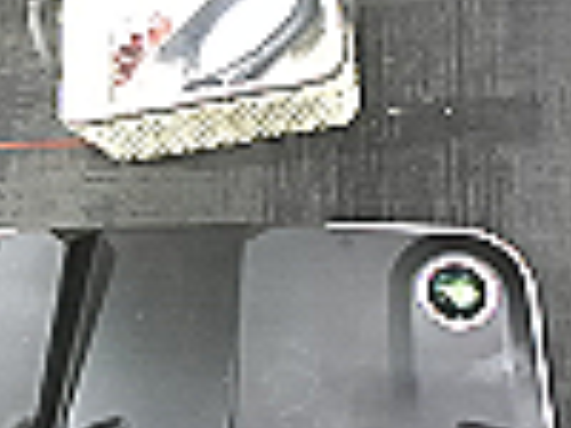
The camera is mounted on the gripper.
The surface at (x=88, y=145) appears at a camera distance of 80.6 cm.
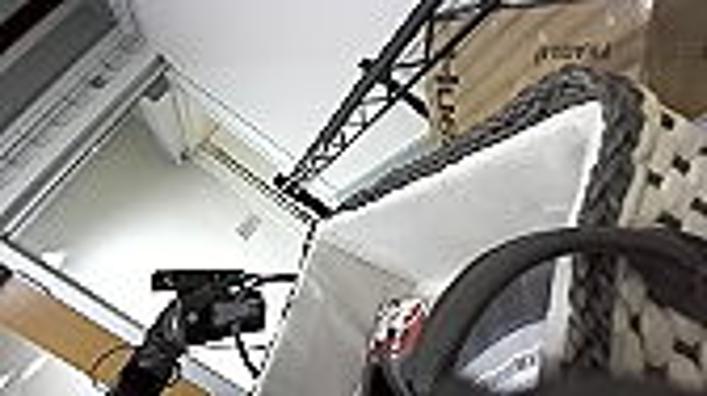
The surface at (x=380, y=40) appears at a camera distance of 71.3 cm.
